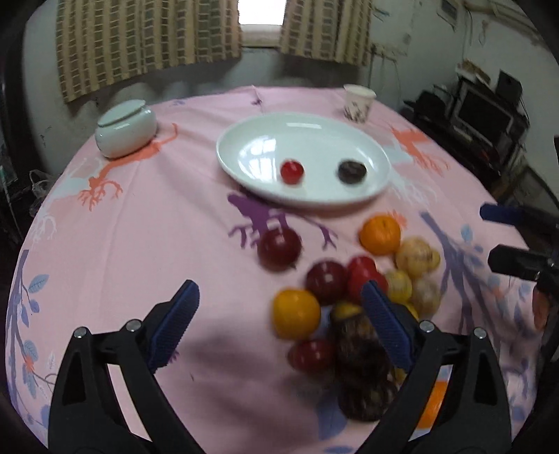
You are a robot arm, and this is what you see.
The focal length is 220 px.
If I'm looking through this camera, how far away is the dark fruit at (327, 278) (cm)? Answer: Approx. 15.8cm.
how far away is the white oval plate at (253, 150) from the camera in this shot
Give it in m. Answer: Approx. 0.316m.
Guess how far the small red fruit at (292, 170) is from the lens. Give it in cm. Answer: Approx. 25.8cm.
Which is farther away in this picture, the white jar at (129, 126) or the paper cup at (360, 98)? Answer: The paper cup.
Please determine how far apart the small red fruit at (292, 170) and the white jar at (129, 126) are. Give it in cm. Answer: Approx. 30.3cm.
